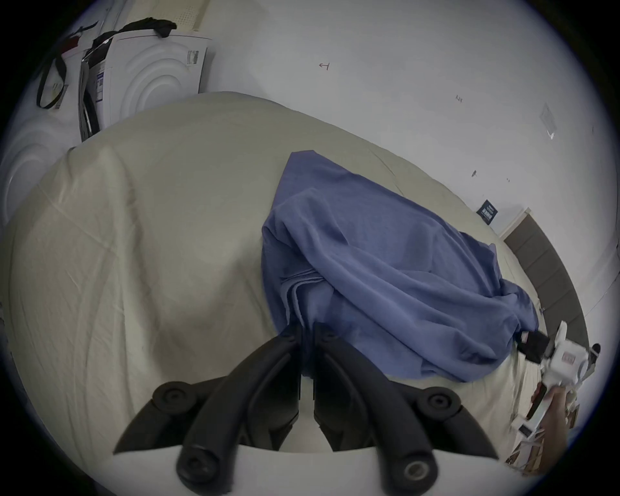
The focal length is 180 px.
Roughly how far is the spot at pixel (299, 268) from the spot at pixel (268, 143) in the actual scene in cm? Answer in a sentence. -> A straight line from the spot at pixel (299, 268) to the spot at pixel (268, 143) would be 27.5 centimeters long.
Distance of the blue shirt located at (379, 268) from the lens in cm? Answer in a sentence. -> The distance between the lens and the blue shirt located at (379, 268) is 16.8 centimeters.
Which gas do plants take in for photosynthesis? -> Plants take in carbon dioxide for photosynthesis.
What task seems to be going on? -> Two grippers seem to be handling a piece of cloth on a bed-like surface, perhaps to fold or spread it.
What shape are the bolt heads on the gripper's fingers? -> The bolt heads on the gripper's fingers are round.
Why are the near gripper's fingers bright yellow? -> The near gripper's fingers aren't yellow; they are black.
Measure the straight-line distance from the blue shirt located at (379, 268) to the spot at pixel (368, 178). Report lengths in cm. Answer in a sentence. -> The blue shirt located at (379, 268) and the spot at pixel (368, 178) are 25.0 centimeters apart.
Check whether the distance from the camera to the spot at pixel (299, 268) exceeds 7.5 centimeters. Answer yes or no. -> yes
